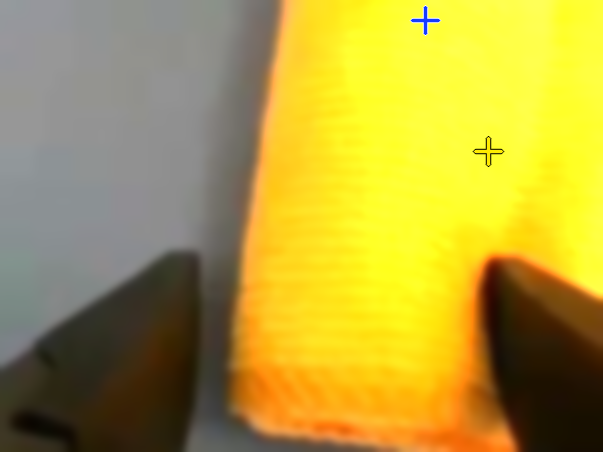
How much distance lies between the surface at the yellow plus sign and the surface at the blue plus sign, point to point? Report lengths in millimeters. about 21 mm
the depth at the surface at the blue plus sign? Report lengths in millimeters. about 108 mm
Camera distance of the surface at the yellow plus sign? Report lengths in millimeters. about 110 mm
